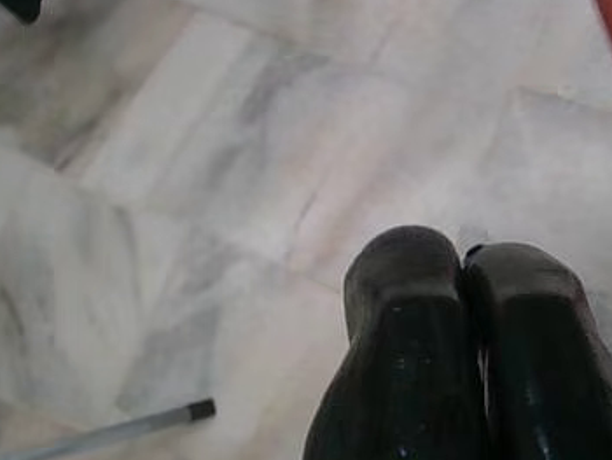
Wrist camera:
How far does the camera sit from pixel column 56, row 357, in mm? 1109 millimetres.
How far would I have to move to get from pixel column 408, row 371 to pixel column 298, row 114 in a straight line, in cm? 94.1 centimetres.
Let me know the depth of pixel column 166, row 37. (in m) 1.119 metres.
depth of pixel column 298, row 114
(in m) 0.990 metres.
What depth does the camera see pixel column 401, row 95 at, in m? 0.923 metres.
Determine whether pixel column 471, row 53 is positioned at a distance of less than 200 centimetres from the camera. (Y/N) Y.
